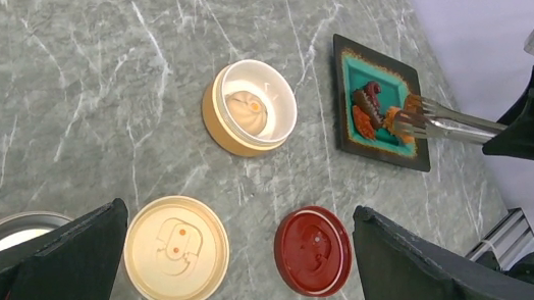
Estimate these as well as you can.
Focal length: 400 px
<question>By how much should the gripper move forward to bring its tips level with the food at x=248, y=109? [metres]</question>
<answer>0.280m</answer>
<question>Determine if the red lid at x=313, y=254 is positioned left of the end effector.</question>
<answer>No</answer>
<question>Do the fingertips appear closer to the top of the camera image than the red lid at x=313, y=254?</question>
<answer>Yes</answer>
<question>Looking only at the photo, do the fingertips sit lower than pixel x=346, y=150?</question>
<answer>Yes</answer>
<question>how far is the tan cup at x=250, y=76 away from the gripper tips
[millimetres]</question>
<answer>388mm</answer>
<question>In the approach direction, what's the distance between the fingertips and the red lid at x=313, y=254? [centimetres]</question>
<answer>16.6cm</answer>
